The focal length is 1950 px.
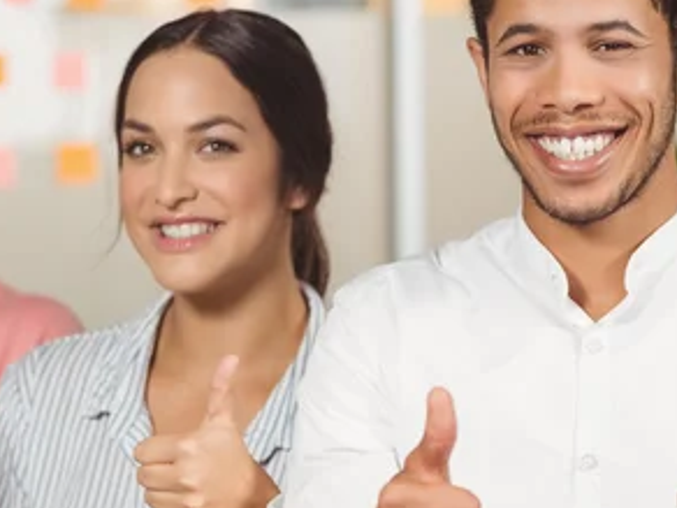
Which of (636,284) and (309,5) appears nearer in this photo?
(636,284)

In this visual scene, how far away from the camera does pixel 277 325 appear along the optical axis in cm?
230

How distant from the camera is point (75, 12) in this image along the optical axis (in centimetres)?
461

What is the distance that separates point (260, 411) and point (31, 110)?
2484mm

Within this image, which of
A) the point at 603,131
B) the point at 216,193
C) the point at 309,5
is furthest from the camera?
the point at 309,5

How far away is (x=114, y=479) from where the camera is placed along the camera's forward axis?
2.22 meters

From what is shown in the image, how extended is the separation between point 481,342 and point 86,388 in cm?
59

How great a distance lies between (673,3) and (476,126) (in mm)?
2975

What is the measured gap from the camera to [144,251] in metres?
2.24

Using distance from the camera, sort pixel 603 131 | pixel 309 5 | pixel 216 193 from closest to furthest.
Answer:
1. pixel 603 131
2. pixel 216 193
3. pixel 309 5

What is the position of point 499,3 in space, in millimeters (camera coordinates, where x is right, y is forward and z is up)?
(156, 1893, 242)

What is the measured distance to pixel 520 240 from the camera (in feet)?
6.39

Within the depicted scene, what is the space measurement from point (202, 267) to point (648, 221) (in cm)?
55

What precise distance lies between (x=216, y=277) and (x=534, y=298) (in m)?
0.45

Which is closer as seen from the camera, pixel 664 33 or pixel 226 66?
pixel 664 33

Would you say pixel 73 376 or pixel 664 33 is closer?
pixel 664 33

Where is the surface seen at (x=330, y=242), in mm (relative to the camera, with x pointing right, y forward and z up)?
(-20, 4733, 28)

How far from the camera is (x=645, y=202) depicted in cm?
191

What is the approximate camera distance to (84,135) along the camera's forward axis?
4572 millimetres

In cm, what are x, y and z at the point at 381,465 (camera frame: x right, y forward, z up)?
(4, 184, -20)

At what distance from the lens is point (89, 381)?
2.30 meters

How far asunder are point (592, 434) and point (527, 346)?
11cm

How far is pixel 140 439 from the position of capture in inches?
88.0
